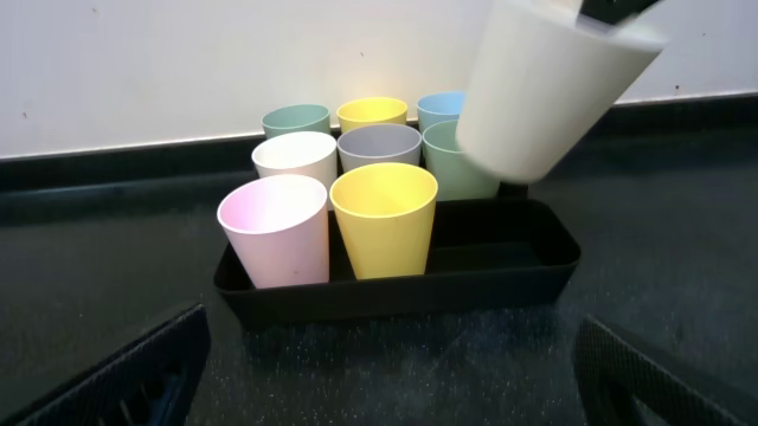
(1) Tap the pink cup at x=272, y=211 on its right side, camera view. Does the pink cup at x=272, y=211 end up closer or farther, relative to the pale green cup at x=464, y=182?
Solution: farther
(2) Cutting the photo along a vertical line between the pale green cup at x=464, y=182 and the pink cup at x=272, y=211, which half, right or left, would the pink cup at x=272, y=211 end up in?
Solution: left
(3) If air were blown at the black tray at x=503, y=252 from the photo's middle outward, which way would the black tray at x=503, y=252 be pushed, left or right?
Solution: right
